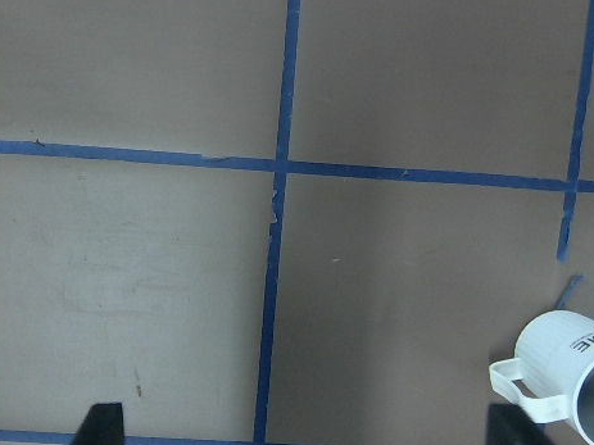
* **jaw tips to the cup forward along the tool axis:** 273 millimetres
* **the cup horizontal offset from tool tip:** 209 millimetres right
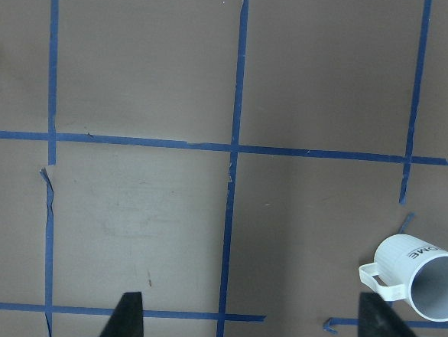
* **jaw tips to the cup forward along the tool axis:** 283 millimetres
* **the cup horizontal offset from tool tip:** 256 millimetres right
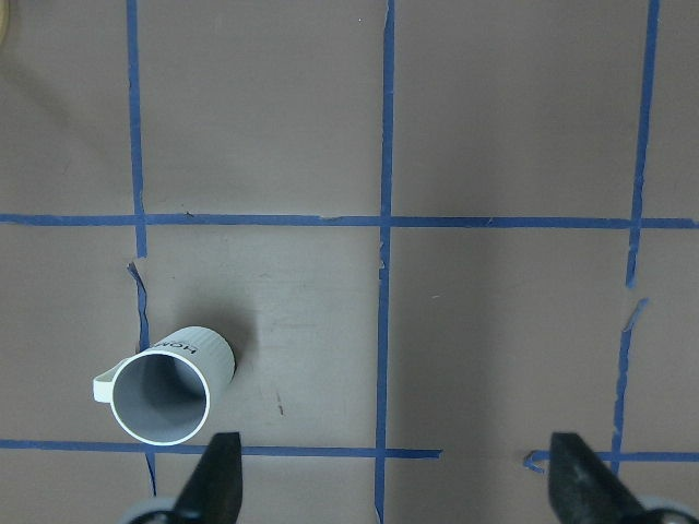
* **jaw tips to the cup forward along the tool axis:** 323 millimetres
* **the cup horizontal offset from tool tip:** 202 millimetres left
